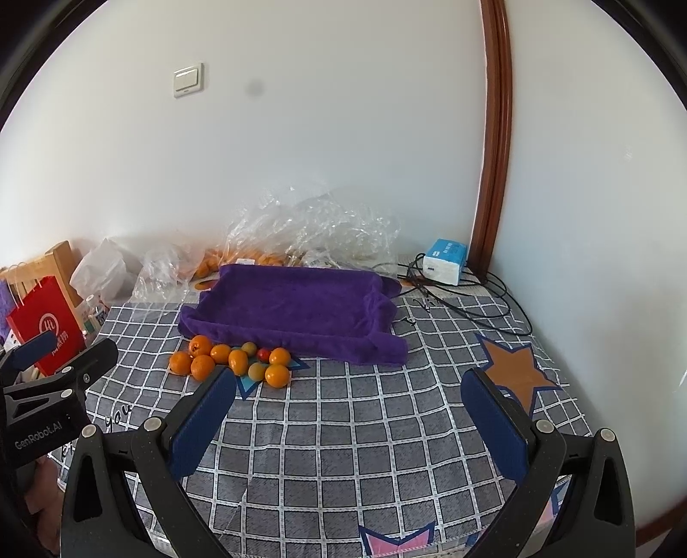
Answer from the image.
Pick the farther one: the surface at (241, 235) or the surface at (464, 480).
the surface at (241, 235)
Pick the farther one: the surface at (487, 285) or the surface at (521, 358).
the surface at (487, 285)
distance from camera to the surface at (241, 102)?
roughly 19.0 inches
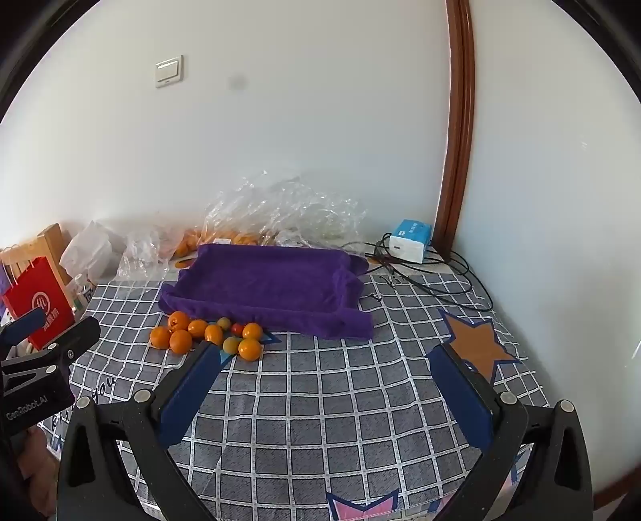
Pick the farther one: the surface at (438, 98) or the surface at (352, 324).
the surface at (438, 98)
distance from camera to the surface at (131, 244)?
roughly 19.3 inches
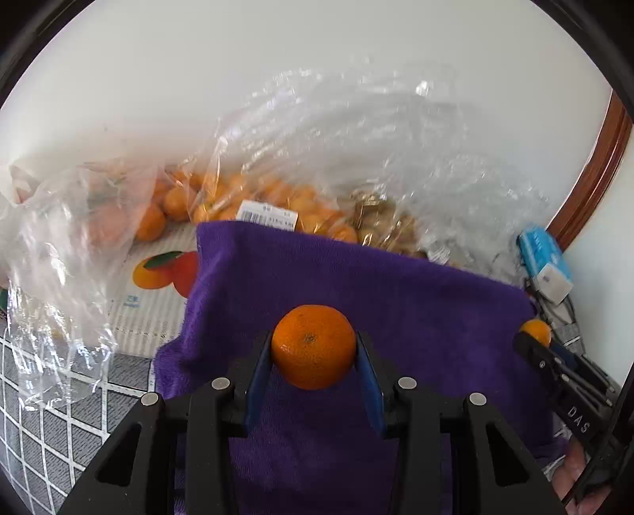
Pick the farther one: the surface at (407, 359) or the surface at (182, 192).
the surface at (182, 192)
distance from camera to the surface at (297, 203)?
roughly 8.5 inches
